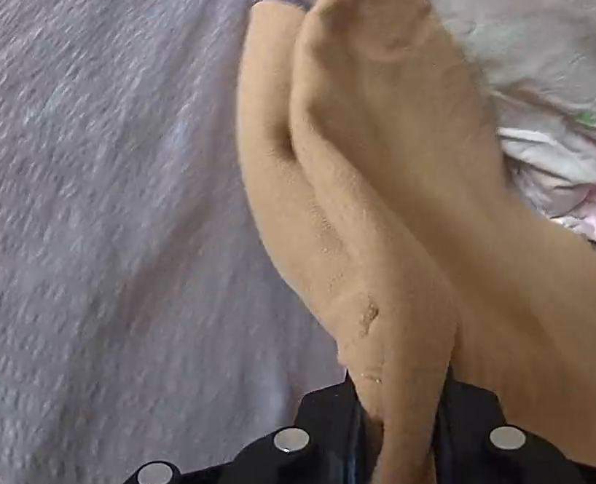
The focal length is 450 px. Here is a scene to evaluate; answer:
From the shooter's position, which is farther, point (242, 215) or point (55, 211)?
point (242, 215)

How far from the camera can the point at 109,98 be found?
0.126 metres

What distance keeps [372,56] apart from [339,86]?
0.033 metres

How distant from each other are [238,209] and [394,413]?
87 millimetres

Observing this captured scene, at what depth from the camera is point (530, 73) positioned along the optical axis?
213 mm

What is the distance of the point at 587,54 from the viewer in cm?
19.7

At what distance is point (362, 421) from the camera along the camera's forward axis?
0.289ft

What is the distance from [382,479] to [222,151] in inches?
4.52

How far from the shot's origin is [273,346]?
14.1 centimetres

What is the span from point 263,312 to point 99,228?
0.058 meters

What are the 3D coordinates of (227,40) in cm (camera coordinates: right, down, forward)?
(-3.1, -7.9, 16.4)

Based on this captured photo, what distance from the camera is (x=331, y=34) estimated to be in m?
0.164

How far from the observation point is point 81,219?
113 mm

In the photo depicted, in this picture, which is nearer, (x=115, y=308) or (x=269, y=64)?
(x=115, y=308)

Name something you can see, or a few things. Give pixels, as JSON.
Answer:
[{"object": "tan garment", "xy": [403, 174]}, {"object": "purple bedspread", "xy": [2, 130]}]

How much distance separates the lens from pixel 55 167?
0.110 m

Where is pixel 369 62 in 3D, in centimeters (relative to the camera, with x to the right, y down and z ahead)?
(2.8, -7.7, 17.9)

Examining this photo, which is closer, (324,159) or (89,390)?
(89,390)
